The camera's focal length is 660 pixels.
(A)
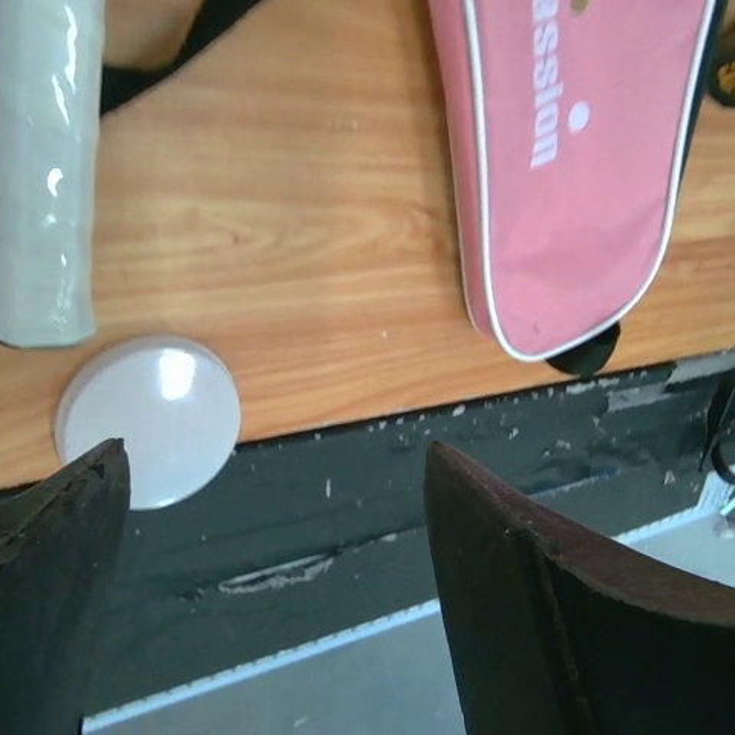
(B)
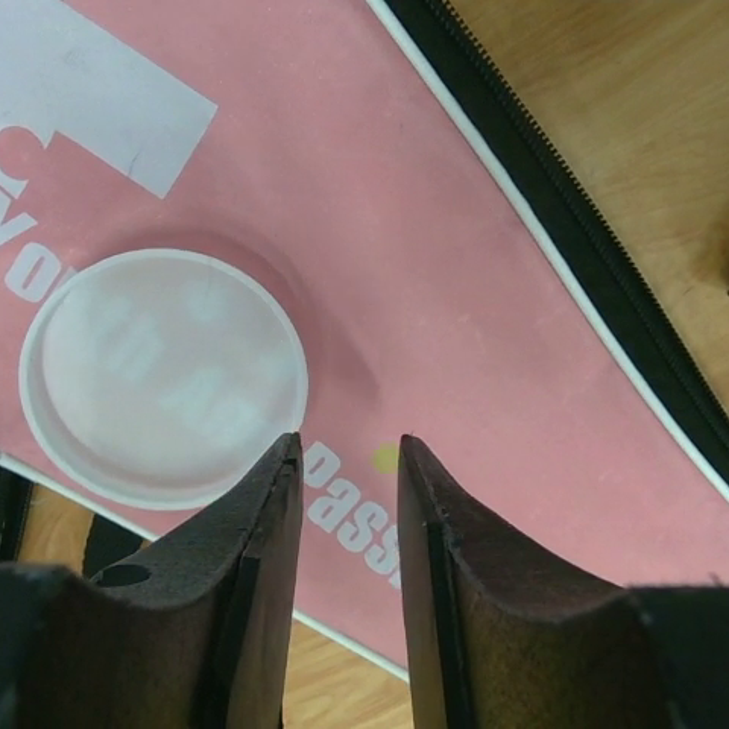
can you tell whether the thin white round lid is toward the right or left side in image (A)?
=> Left.
